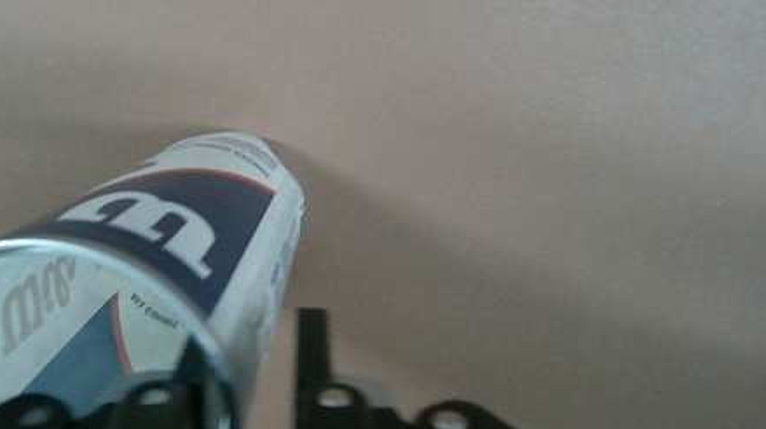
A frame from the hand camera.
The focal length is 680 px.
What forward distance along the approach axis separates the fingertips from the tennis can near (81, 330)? The tennis can near (81, 330): 4.7 cm.
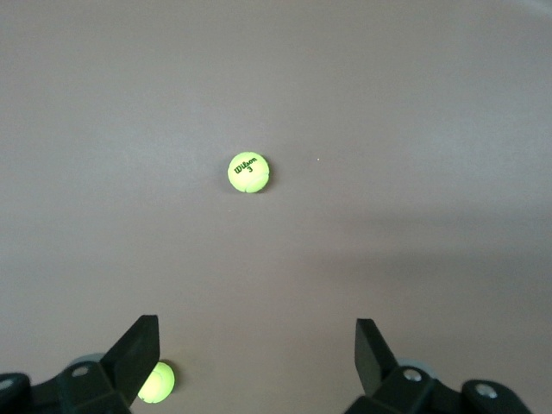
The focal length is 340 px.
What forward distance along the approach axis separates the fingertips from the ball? The ball: 38.2 cm.
